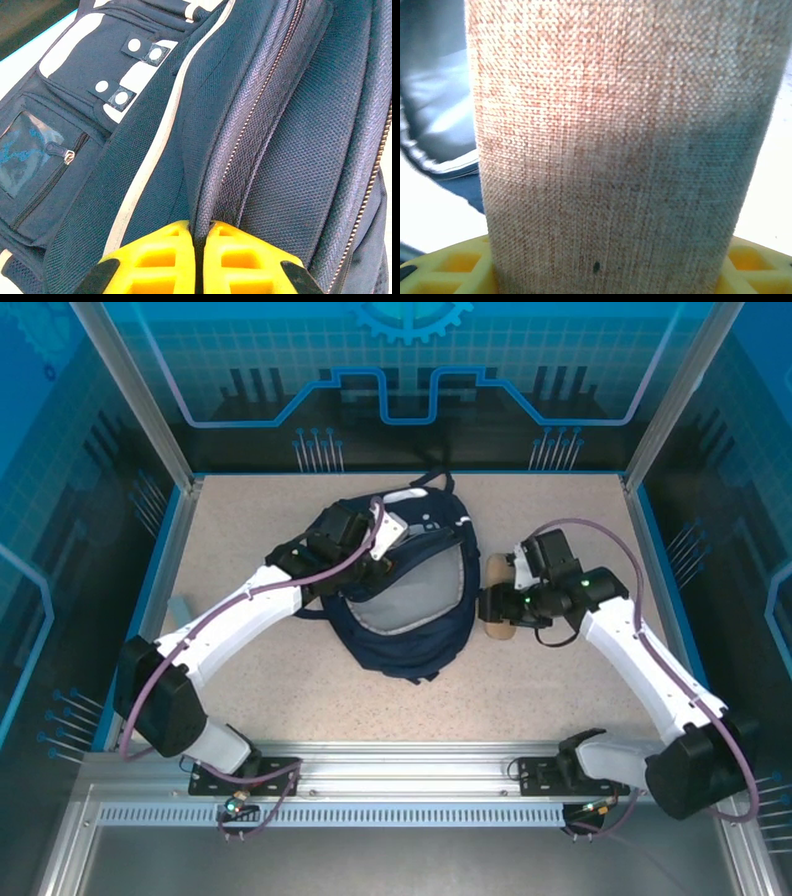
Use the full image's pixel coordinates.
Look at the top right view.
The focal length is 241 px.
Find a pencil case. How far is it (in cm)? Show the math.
Position in the image: (614, 140)
Edge pixels: (478, 146), (760, 146)
Size in pixels = 760 - 478 = 282 px
True size ≈ 6.4 cm
Depth = focal length · true size / size in pixels = 241 · 6.4 / 282 = 5.5 cm
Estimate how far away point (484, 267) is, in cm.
6.3
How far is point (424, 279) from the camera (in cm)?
5.8
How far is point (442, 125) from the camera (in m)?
0.25
